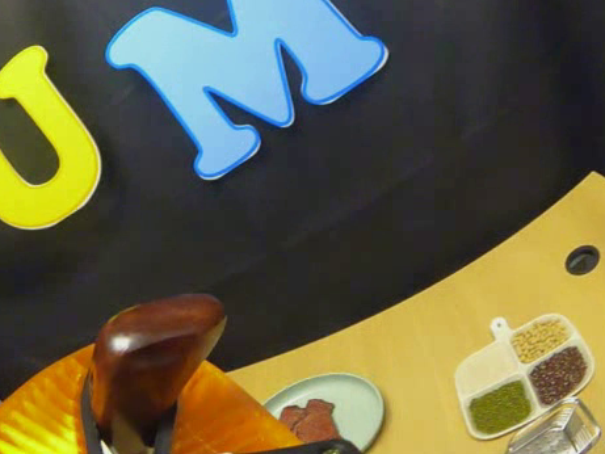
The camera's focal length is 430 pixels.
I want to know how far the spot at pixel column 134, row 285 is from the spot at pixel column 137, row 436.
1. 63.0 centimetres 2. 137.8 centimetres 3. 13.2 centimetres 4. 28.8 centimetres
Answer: 1. 63.0 centimetres
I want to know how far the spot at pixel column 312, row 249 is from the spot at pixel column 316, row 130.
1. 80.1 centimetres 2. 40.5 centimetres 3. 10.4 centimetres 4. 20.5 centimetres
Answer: 4. 20.5 centimetres
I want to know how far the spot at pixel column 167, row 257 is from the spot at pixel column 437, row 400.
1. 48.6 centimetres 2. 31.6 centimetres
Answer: 1. 48.6 centimetres
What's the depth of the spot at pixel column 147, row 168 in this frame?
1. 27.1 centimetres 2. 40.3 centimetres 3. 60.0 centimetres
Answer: 3. 60.0 centimetres
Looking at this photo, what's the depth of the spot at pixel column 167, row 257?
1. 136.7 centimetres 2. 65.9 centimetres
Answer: 2. 65.9 centimetres
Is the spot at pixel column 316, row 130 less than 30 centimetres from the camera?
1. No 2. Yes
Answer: 1. No
